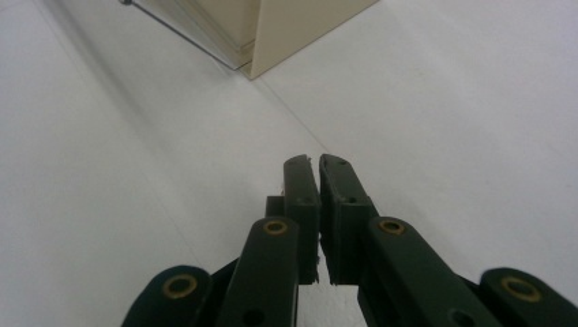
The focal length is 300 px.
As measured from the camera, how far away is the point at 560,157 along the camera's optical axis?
177mm

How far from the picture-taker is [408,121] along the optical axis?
0.183m

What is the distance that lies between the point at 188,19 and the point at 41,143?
123 millimetres

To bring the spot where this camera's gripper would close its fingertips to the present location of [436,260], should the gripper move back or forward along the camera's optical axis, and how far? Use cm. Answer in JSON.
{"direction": "back", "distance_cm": 5.3}

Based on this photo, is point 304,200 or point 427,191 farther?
point 427,191

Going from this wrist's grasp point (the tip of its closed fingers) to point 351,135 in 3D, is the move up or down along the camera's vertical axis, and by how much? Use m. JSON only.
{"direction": "up", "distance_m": 0.023}

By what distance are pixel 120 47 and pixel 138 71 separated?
1.02 inches

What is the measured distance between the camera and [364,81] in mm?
193

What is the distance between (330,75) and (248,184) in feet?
0.296

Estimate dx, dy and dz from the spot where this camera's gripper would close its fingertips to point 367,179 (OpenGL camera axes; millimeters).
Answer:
(36, -3, -55)

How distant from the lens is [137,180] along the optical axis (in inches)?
6.47

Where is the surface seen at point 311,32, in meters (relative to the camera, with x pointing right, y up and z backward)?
(0.015, 0.087, -0.196)

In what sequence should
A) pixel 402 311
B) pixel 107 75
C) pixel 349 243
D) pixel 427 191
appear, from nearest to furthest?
pixel 402 311
pixel 349 243
pixel 427 191
pixel 107 75

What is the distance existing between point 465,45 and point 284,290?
22.6cm

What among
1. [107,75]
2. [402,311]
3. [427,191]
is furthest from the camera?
[107,75]

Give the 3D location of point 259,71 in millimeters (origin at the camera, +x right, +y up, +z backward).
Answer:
(-18, 59, -190)

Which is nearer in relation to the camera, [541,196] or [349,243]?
[349,243]

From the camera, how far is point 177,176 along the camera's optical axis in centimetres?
16.6

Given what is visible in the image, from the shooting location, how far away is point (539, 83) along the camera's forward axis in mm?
197

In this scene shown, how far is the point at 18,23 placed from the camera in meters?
0.204

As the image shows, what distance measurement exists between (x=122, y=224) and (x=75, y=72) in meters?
0.109

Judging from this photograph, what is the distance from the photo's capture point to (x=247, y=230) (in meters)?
0.156

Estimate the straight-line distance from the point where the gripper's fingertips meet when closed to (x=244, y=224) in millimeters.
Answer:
61

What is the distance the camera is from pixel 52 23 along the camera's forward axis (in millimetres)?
205

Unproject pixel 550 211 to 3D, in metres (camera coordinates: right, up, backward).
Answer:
(0.146, -0.027, -0.164)

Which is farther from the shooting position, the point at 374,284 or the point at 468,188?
the point at 468,188

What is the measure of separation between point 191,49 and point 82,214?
0.121 metres
